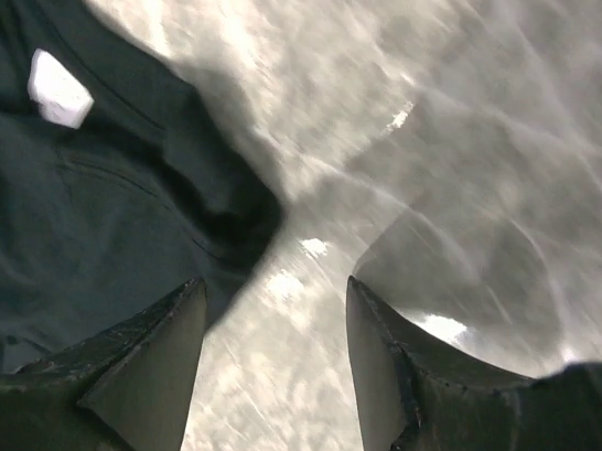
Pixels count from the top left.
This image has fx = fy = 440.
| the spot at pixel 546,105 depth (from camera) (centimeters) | 10 |
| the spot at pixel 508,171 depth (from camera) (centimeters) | 11 |
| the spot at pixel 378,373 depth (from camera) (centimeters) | 9 |
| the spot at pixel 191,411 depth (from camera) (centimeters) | 25 |
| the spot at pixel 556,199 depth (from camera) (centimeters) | 11 |
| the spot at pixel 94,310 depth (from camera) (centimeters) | 25 |
